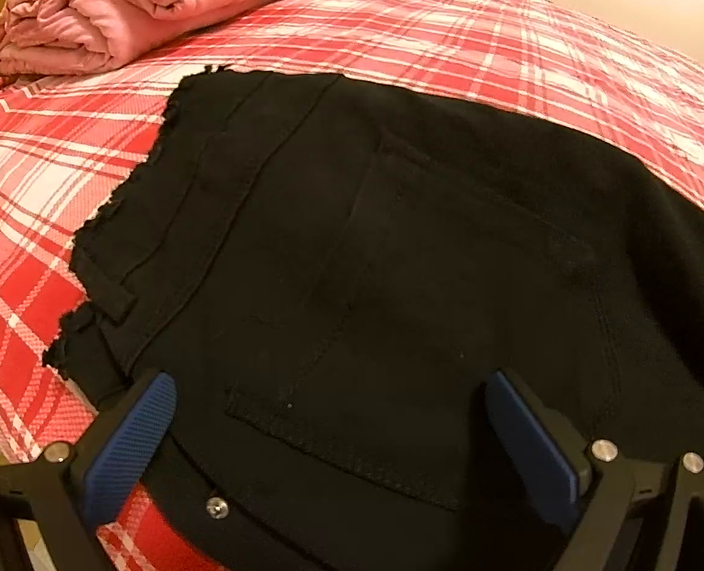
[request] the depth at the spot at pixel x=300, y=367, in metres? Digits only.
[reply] 0.108
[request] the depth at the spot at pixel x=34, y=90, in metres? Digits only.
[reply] 0.329
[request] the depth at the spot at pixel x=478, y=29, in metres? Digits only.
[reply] 0.405
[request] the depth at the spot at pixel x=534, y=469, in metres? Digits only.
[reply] 0.074
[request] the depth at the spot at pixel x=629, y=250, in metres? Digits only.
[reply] 0.119
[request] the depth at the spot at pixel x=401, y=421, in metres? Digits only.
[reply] 0.102
